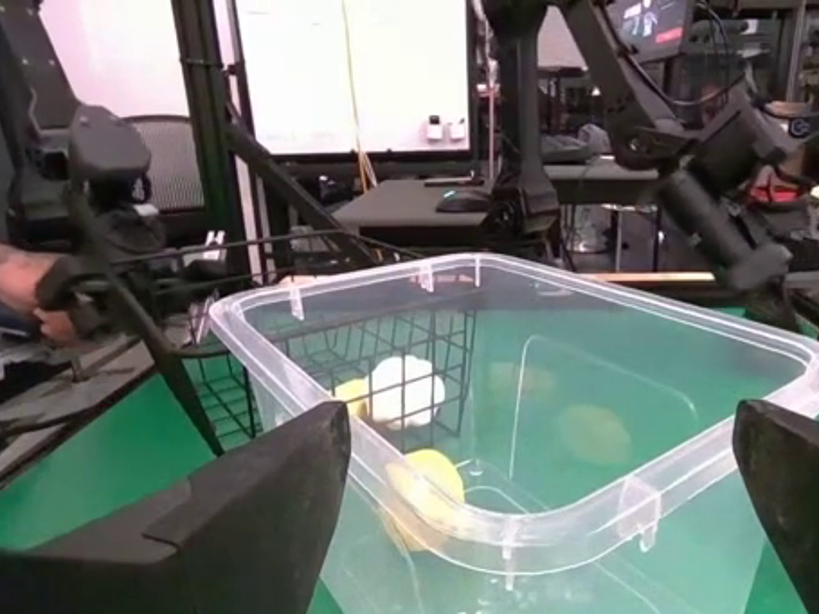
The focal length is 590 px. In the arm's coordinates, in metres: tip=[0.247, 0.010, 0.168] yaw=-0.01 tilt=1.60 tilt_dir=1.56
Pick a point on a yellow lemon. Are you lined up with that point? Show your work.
Yellow lemon: pixel (423, 510)
Spot straight below the gripper: below the picture
Error right in the picture ≈ -0.027 m
Error up in the picture ≈ 0.022 m
Picture right, in the arm's axes = (cos(yaw), sin(yaw)) = (cos(-0.01), sin(-0.01)) = (1.000, -0.010)
Picture up, in the arm's axes = (-sin(yaw), cos(yaw)) = (0.010, 1.000)
Move = error right × picture right + error up × picture up = -0.027 × (1.000, -0.010) + 0.022 × (0.010, 1.000) = (-0.027, 0.022) m
Target = tip + move = (0.247, 0.010) + (-0.027, 0.022) = (0.220, 0.032) m
Length of the move = √((-0.027)² + 0.022²) = 0.035 m
Lined up (within 0.02 m)? 0.035 ≥ 0.02, so no
